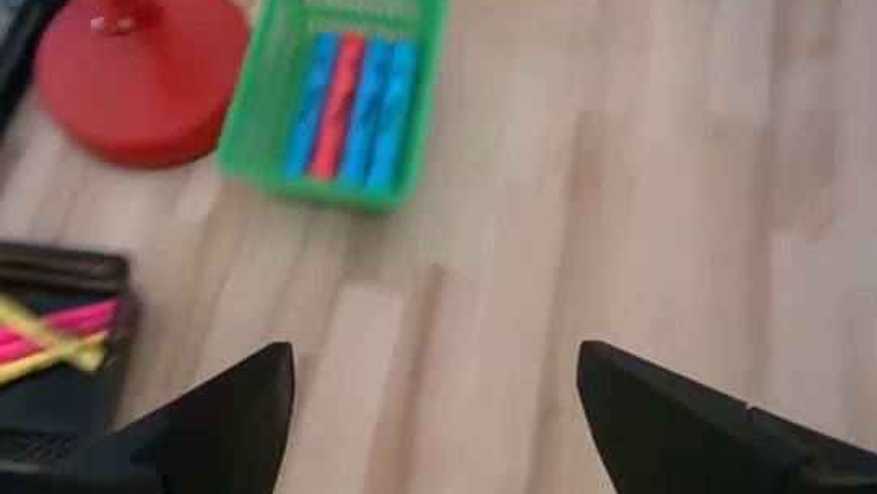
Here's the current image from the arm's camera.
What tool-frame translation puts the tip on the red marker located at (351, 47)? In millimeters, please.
41 mm left / 81 mm up / 300 mm forward
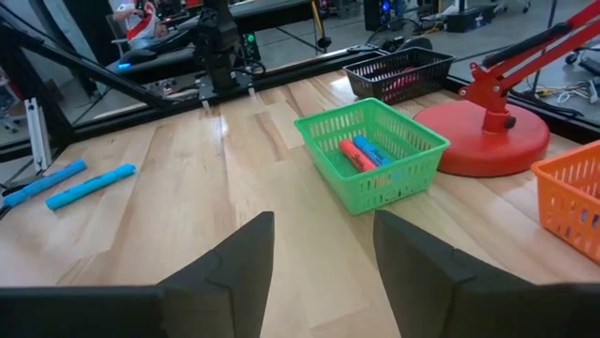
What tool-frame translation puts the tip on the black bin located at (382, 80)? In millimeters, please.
122 mm right / 23 mm up / 402 mm forward
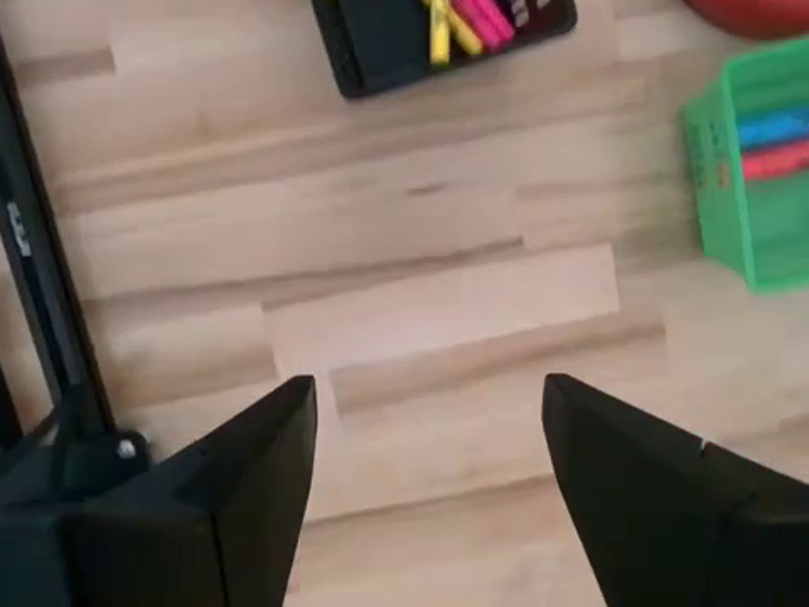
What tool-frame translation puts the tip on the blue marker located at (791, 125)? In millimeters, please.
210 mm right / 49 mm up / 214 mm forward
